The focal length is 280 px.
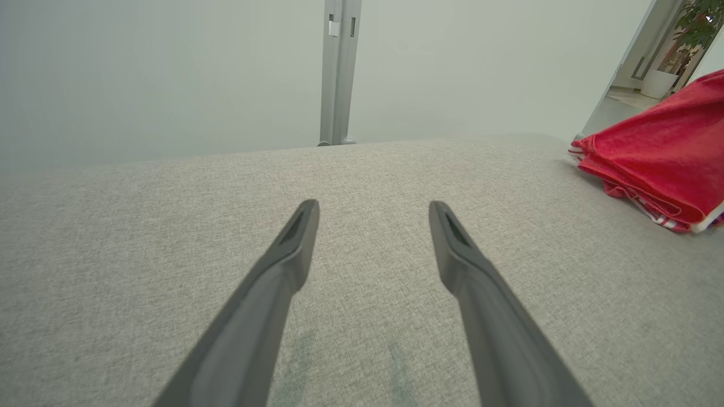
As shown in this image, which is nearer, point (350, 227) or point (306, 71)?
point (350, 227)

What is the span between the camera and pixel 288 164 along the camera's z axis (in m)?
0.29

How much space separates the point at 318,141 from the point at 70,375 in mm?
576

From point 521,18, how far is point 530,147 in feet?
1.45

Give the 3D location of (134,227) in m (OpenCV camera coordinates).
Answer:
(-0.156, 0.022, 0.185)

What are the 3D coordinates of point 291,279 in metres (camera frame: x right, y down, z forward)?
(-0.020, 0.024, 0.079)

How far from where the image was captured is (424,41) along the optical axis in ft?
2.04

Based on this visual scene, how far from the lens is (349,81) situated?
609 mm

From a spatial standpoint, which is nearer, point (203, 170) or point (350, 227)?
point (350, 227)

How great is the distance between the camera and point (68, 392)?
10.5cm

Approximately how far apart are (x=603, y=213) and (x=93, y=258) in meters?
0.45

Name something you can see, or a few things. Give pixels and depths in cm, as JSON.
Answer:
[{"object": "wall post", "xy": [337, 74], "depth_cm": 59.1}]

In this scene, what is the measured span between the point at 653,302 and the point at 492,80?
0.70m

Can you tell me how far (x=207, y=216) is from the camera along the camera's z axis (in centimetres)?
20.4

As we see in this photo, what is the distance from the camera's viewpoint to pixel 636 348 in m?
0.16

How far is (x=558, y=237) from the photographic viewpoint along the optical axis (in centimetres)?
23.9

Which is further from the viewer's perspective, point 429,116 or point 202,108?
point 429,116

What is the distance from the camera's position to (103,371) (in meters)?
0.11
